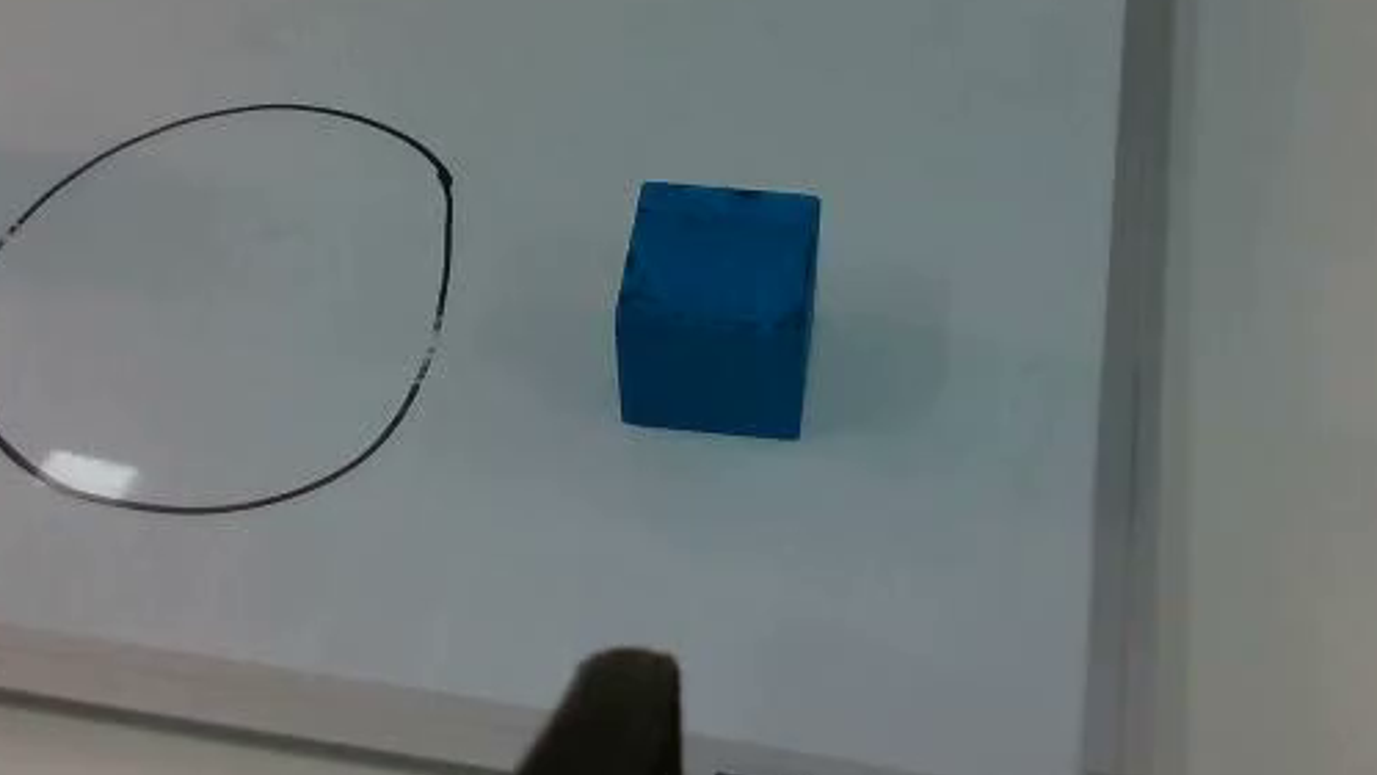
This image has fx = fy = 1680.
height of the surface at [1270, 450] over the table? 0.0 centimetres
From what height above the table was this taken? 38.4 centimetres
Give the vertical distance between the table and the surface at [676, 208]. 5.7 centimetres
